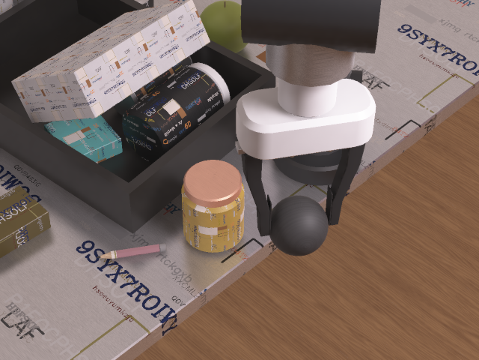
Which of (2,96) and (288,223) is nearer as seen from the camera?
(288,223)

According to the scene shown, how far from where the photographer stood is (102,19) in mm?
1744

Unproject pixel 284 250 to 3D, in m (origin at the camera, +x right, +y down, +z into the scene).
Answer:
(0.042, 0.065, 1.032)

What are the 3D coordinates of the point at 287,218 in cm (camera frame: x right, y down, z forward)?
(4.4, 3.5, 101.7)

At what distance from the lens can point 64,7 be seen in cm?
174.3

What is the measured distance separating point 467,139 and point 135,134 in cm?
126.6

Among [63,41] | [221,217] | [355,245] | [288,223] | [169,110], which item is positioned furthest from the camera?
[355,245]

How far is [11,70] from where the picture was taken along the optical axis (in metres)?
1.678

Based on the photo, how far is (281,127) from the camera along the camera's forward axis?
3.019 feet

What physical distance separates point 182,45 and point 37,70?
0.650ft

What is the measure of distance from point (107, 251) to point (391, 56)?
563 mm

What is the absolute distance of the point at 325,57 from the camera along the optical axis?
0.869m

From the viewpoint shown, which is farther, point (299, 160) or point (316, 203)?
point (299, 160)

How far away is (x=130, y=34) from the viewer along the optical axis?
1.463m

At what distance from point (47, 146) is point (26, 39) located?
0.300 m

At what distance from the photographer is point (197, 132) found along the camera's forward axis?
4.854ft

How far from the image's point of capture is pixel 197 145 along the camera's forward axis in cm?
148.0
